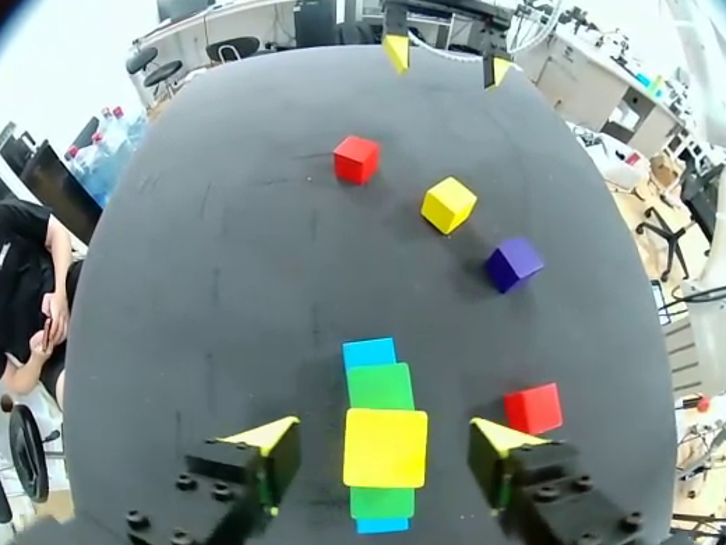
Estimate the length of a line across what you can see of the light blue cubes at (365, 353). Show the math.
True span ~ 3.1 cm
Edge pixels: (344, 358), (394, 348)
Apparent span = sqrt((394 - 344)**2 + (358 - 348)**2) = 51 px
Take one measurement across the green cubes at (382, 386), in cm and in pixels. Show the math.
True span ~ 3.1 cm
Edge pixels: (348, 386), (411, 386)
Apparent span = 411 - 348 = 63 px
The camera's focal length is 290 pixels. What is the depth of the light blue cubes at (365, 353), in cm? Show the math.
Depth = focal length * true span / apparent span = 290 * 3.1 / 51 = 17.6 cm
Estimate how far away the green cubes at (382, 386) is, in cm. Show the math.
Depth = focal length * true span / apparent span = 290 * 3.1 / 63 = 14.3 cm
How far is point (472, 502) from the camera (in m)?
0.172
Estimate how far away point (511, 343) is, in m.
0.214
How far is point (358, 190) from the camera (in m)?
0.252
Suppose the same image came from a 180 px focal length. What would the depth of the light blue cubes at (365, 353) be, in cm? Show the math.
Depth = focal length * true span / apparent span = 180 * 3.1 / 51 = 10.9 cm
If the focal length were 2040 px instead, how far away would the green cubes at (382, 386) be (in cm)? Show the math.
Depth = focal length * true span / apparent span = 2040 * 3.1 / 63 = 100.4 cm
